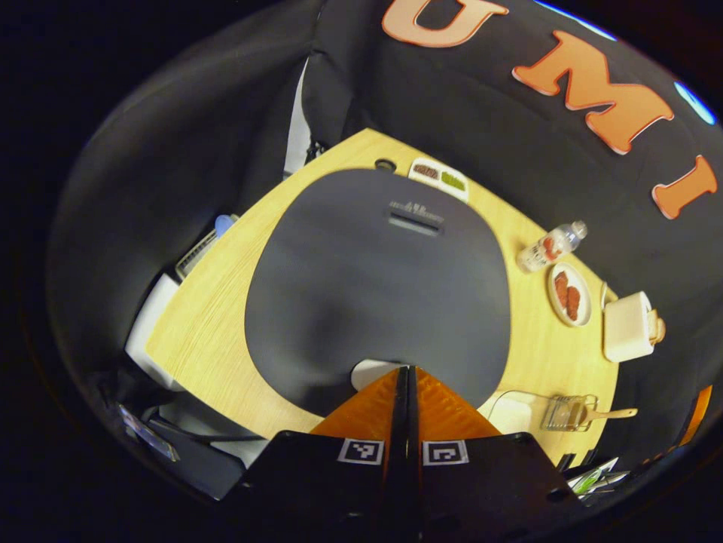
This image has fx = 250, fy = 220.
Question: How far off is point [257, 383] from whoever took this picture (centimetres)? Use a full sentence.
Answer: The range from the camera to point [257, 383] is 29.2 cm.

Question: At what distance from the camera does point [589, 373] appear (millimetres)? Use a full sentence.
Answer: Point [589, 373] has a depth from the camera of 386 mm.

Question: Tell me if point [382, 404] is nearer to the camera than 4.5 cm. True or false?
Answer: false

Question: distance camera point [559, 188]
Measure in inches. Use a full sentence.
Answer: The depth of point [559, 188] is 18.2 in.

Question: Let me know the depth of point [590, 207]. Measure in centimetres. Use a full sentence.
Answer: Along the camera's viewing axis, point [590, 207] is 41.8 cm out.

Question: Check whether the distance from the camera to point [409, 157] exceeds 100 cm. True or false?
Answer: false

